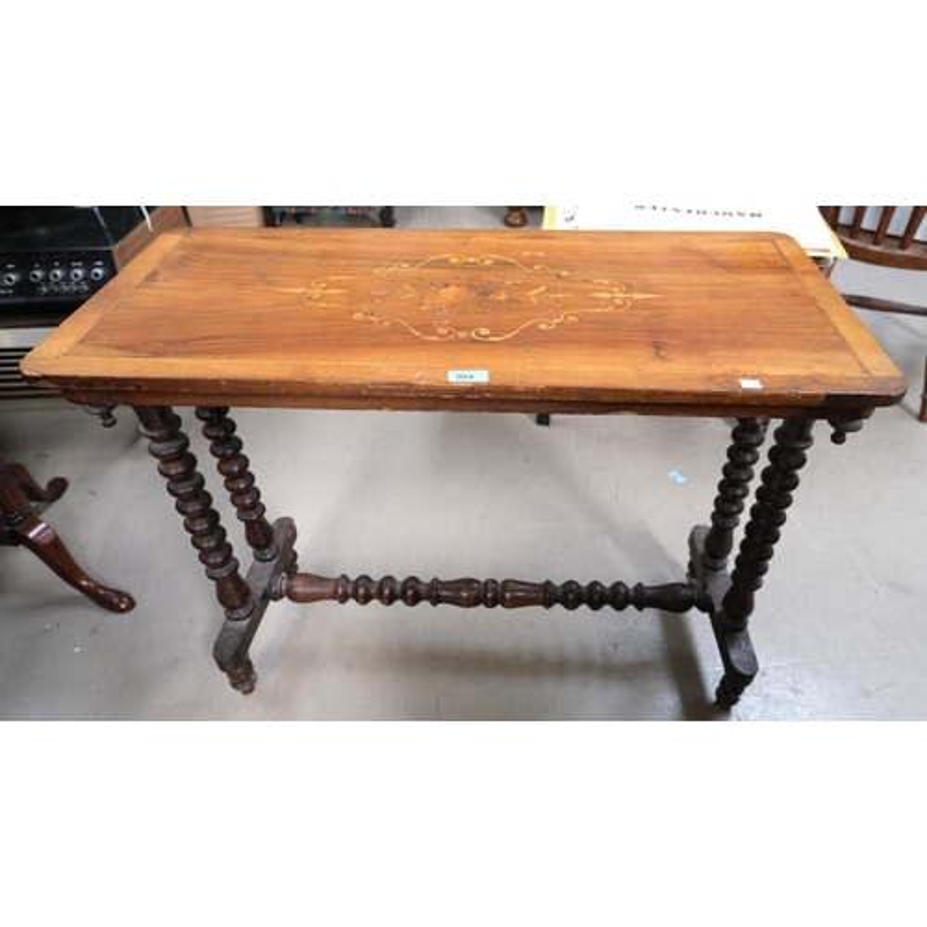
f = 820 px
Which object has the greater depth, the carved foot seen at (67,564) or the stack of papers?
the stack of papers

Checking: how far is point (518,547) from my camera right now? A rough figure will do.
121 cm

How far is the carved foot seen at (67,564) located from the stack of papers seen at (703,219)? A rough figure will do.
108 cm

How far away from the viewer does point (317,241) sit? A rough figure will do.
97 cm

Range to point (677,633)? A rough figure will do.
109 cm

